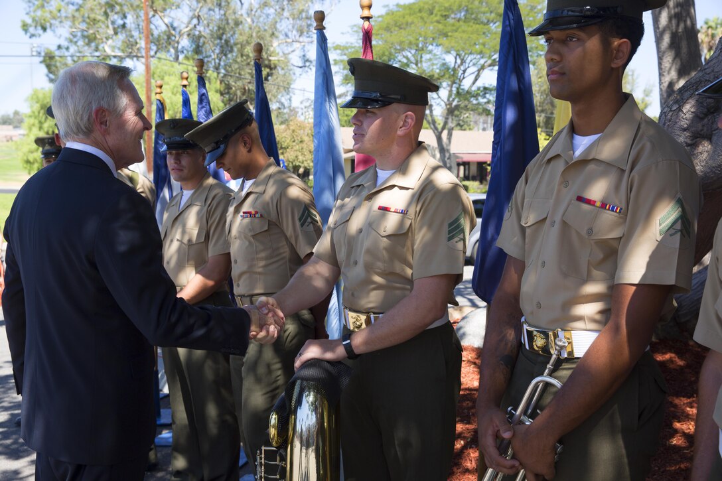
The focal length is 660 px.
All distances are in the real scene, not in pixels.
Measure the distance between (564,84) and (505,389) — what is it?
40.2 inches

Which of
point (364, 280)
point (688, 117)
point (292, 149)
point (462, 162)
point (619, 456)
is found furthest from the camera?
point (462, 162)

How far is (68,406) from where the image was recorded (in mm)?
2289

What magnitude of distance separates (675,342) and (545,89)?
44.6 meters

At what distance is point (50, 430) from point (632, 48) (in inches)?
92.0

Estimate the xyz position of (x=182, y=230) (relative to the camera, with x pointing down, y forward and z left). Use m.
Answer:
(-0.07, 4.31, 1.17)

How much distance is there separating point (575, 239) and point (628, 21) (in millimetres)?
693

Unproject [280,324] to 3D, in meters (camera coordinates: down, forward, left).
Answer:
(0.38, 2.98, 0.36)

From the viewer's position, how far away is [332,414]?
2.25 m

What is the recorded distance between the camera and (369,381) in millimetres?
2764

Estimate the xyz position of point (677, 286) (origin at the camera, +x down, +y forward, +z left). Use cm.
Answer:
(13, 184, -88)

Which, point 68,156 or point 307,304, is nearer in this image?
point 68,156

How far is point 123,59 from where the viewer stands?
35.0 meters

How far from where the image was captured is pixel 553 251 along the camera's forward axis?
204 centimetres

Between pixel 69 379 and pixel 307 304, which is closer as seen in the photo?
pixel 69 379

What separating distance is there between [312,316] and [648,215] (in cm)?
235

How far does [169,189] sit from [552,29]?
5.01 meters

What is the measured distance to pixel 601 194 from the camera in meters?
1.97

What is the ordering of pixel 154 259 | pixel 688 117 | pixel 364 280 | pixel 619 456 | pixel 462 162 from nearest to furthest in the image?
1. pixel 619 456
2. pixel 154 259
3. pixel 364 280
4. pixel 688 117
5. pixel 462 162

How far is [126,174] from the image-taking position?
553cm

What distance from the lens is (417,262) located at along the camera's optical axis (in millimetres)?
2635

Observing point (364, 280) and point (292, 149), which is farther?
point (292, 149)

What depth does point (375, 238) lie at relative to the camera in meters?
2.75
